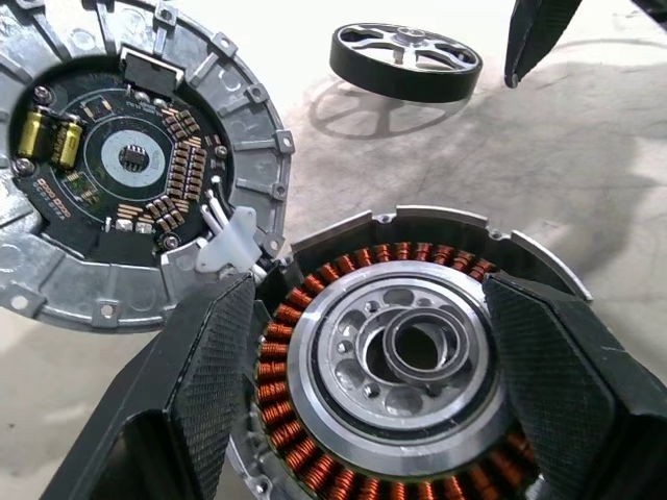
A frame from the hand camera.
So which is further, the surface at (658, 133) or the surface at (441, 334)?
The surface at (658, 133).
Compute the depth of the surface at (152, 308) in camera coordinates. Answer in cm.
Approx. 10.6 centimeters.
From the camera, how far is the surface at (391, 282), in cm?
Approx. 11.8 centimeters.
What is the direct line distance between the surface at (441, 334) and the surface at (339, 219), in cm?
Approx. 8.4 centimeters.
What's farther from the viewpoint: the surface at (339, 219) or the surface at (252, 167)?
The surface at (339, 219).
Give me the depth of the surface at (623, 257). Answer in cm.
Approx. 14.0 centimeters.
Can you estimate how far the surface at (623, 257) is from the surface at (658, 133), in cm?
Approx. 8.3 centimeters.
